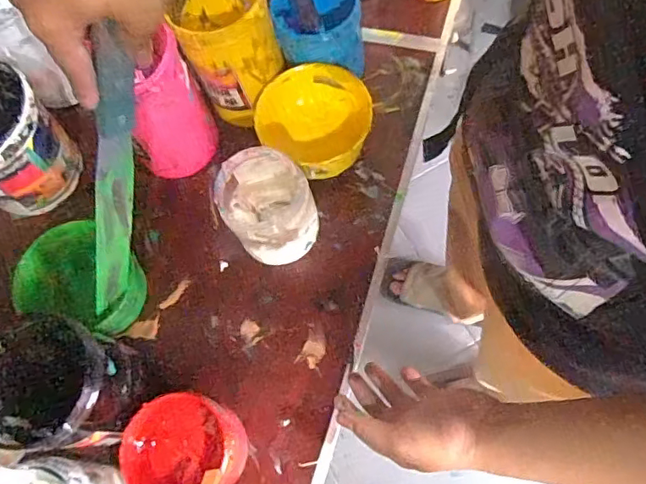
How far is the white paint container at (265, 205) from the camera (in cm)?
51.2
